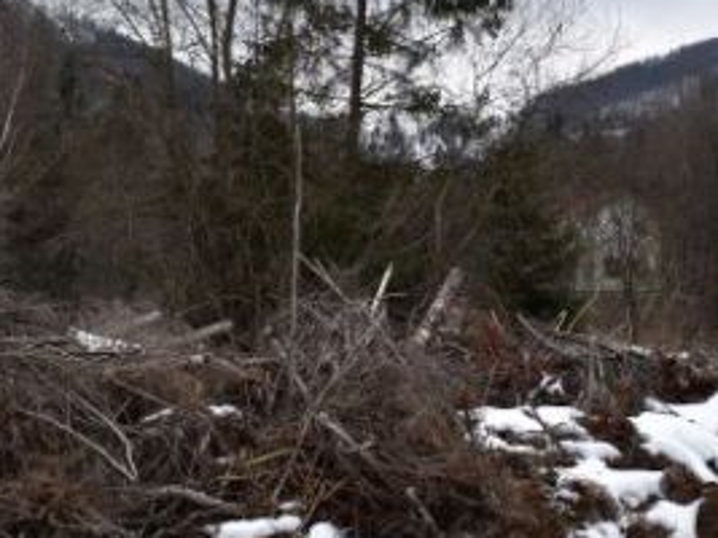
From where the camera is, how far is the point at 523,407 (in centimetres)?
944

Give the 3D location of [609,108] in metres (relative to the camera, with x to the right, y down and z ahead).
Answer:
(4.52, -2.89, 24.47)

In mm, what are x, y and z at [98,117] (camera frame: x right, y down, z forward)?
(-3942, -2304, 20947)

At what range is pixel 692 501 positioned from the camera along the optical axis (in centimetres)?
796

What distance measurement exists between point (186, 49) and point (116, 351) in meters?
11.3

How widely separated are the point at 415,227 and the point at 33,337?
11357mm

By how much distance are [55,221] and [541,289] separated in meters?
12.6

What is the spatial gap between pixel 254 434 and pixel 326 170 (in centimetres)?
1149

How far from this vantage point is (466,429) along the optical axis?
8442 millimetres

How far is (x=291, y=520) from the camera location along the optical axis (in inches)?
285

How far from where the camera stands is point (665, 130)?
174ft

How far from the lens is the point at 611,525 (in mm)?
7580

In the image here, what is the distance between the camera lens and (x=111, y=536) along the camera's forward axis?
706 cm

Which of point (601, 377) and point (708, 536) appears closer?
point (708, 536)

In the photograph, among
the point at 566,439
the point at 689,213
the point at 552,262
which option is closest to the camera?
the point at 566,439

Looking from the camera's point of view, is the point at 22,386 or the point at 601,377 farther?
the point at 601,377

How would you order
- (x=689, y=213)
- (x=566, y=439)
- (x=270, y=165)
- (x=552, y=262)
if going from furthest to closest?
(x=689, y=213), (x=552, y=262), (x=270, y=165), (x=566, y=439)

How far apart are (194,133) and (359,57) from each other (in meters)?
2.86

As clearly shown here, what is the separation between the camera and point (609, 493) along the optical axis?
7832mm

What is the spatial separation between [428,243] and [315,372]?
440 inches

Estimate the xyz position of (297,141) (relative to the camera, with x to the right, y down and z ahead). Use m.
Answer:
(-0.79, -1.65, 17.69)

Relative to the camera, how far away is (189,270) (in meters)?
18.8

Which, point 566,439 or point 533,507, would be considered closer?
point 533,507
